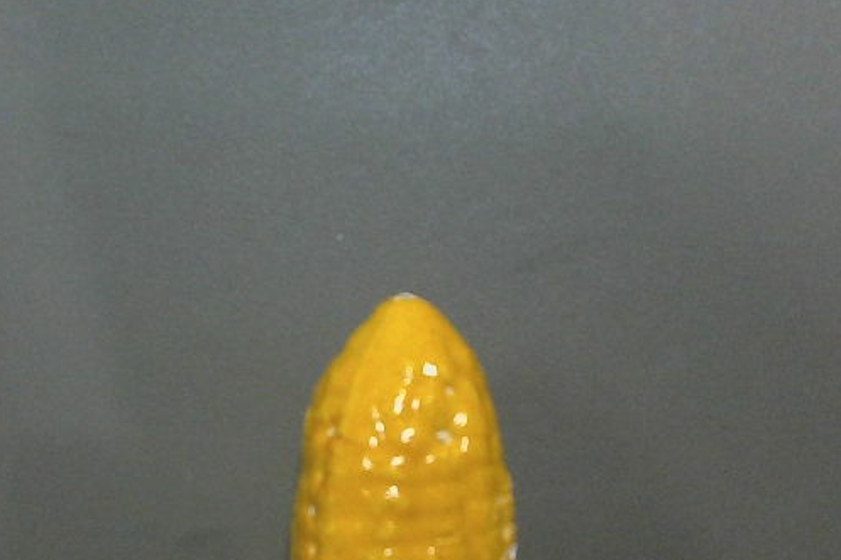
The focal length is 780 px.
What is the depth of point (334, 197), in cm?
16.7
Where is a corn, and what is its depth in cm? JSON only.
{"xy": [405, 530], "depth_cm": 12.6}
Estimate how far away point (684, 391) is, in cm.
16.4
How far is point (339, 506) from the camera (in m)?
0.130
